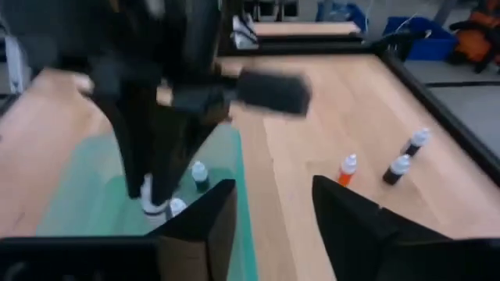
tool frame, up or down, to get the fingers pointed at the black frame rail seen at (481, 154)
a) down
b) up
a
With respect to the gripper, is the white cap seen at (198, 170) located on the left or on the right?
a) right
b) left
b
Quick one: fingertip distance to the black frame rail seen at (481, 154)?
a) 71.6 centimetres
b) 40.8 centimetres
b
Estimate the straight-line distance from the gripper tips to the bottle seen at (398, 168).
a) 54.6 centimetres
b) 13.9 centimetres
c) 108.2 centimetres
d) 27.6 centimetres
d
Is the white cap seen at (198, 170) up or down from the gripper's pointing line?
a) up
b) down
b
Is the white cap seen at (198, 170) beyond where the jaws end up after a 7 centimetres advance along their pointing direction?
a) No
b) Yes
b
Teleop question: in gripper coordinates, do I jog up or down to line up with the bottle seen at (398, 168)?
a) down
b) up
a
